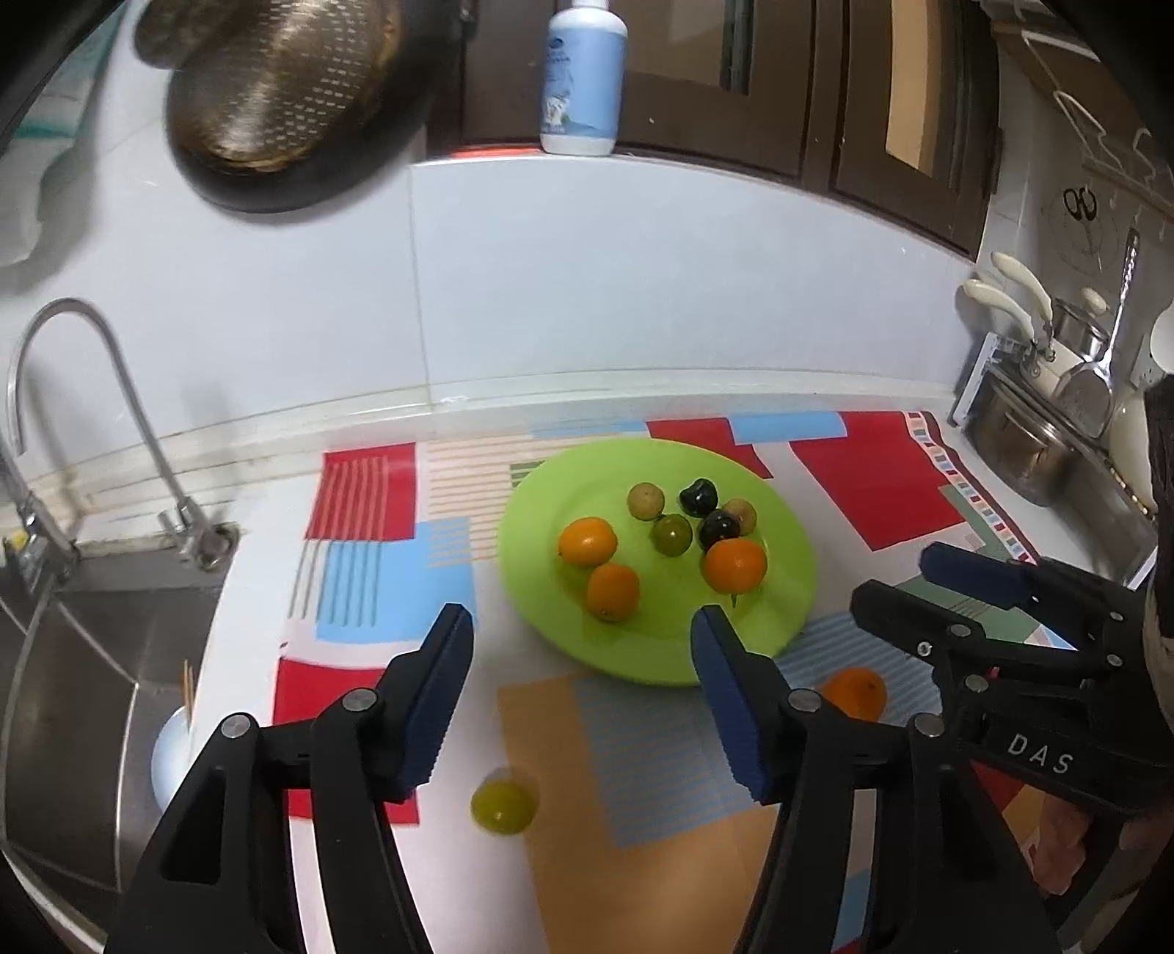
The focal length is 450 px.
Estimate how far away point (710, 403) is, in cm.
41.9
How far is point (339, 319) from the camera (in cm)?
30.0
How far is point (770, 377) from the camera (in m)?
0.428
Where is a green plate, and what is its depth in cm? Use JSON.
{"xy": [585, 481], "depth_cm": 34.8}
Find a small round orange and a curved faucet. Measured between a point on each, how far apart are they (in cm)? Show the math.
Small round orange: pixel (588, 541), depth: about 28.2 cm
Curved faucet: pixel (197, 541), depth: about 27.1 cm
Gap across the image: about 32.2 cm
Depth gap = 28.2 - 27.1 = 1.1 cm
Distance = sqrt(gap across the image^2 + depth gap^2) = sqrt(32.2^2 + 1.1^2) = 32.2 cm
